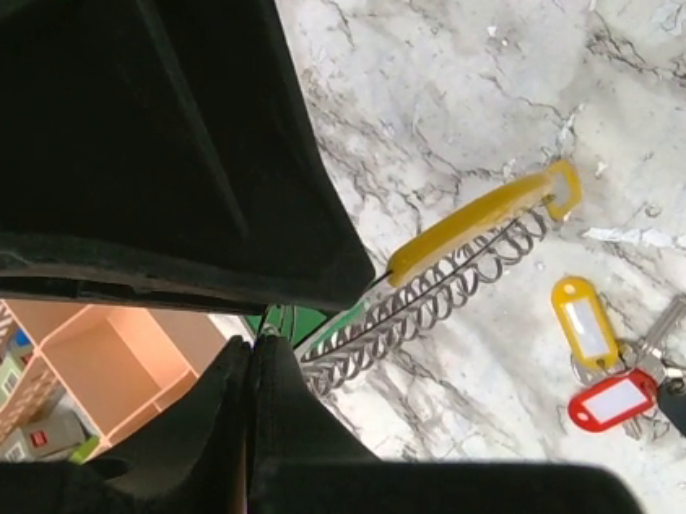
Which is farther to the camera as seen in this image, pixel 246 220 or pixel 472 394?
pixel 472 394

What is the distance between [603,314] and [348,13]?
205 millimetres

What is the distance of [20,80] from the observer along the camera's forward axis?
83 mm

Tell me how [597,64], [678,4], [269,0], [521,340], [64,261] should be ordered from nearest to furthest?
[64,261], [269,0], [678,4], [597,64], [521,340]

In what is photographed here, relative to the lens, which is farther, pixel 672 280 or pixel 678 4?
pixel 672 280

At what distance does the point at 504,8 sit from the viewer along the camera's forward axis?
311 mm

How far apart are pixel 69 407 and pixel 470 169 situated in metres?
0.423

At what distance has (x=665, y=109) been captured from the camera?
0.959ft

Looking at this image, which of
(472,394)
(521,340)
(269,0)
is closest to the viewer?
(269,0)

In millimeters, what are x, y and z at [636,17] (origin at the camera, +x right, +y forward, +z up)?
(126, 288, 103)

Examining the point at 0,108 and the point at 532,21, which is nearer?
the point at 0,108

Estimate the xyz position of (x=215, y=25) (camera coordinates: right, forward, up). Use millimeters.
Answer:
(-22, 108, 39)

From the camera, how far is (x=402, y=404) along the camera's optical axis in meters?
0.404

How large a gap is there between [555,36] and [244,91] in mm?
234

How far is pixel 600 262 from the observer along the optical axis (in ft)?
1.063

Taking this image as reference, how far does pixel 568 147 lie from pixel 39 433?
473mm

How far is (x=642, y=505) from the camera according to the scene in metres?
0.348

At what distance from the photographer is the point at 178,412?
95mm

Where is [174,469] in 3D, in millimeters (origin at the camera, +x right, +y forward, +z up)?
(-20, 72, -25)

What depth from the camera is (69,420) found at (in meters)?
0.551

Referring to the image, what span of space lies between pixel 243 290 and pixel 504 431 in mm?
305

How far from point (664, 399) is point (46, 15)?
327 millimetres

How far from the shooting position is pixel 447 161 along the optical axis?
13.60 inches
